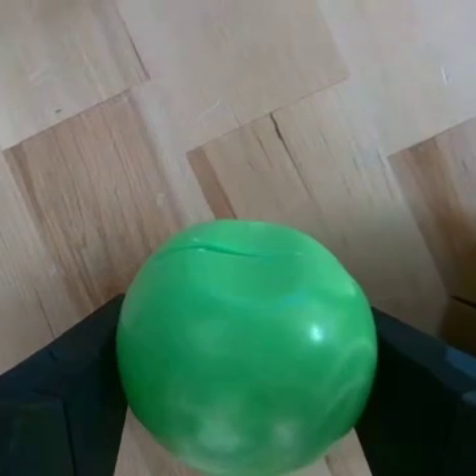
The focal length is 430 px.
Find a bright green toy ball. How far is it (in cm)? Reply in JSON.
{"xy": [246, 343], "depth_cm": 6.9}
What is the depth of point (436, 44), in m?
0.107
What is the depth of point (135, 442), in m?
0.114
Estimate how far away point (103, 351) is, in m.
0.076
